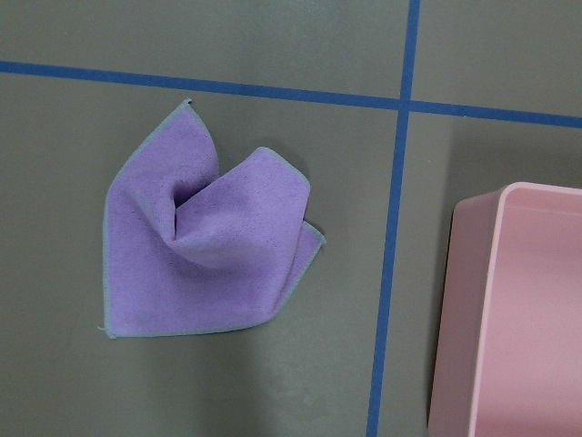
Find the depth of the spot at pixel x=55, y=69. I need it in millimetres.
380 mm.
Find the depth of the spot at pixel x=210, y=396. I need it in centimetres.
38.8 cm.
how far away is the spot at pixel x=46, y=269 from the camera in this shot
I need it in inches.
15.1 in.
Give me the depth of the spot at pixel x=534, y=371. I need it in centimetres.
38.7 cm.
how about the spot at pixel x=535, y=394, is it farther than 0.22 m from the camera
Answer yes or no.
Yes.
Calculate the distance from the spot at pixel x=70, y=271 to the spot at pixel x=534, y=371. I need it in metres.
0.436 m.
